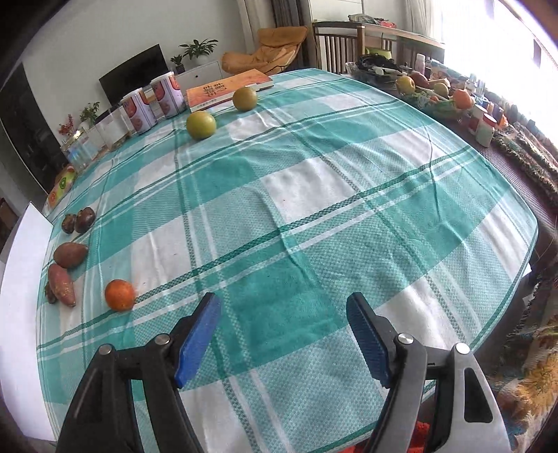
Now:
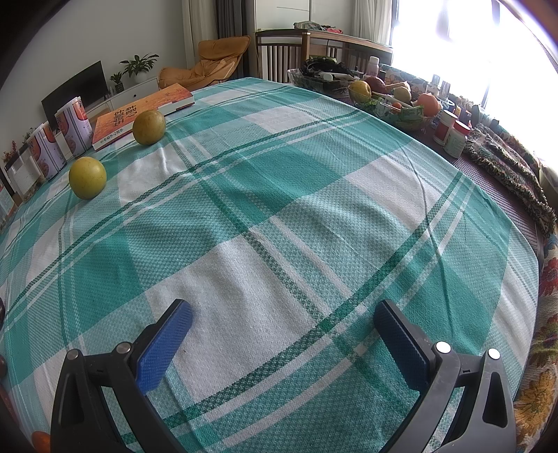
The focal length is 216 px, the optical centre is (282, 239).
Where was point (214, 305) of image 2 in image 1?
[303, 182]
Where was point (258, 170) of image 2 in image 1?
[327, 129]
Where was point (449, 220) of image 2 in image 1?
[447, 168]
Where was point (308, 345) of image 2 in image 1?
[352, 201]
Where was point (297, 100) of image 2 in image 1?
[353, 90]
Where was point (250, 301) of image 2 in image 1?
[323, 181]
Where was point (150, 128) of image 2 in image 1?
[248, 99]
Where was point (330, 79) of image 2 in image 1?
[381, 73]
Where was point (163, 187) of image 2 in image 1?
[265, 133]
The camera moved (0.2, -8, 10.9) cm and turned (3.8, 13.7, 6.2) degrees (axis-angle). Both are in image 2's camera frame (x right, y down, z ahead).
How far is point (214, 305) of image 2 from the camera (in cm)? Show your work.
In image 1: (303, 182)
Lens distortion: small
Corrected for the turn = (303, 182) rotated by (-3.8, -13.7, -6.2) degrees = (246, 198)
Shift in y = 198 − 305 = -107 px
Pixels from centre = 198 − 239 = -41 px
Depth = (focal length × move down − pixels from centre × move ahead) / shift = (216 × (-8) − (-41) × 10.9) / (-107) = (-1728 − (-446.9)) / (-107) = -1281.1 / (-107) = 12.0 cm
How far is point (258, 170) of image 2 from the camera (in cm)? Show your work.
In image 1: (327, 129)
Lens distortion: too large to triangulate
Estimated depth ≈ 18.1 cm
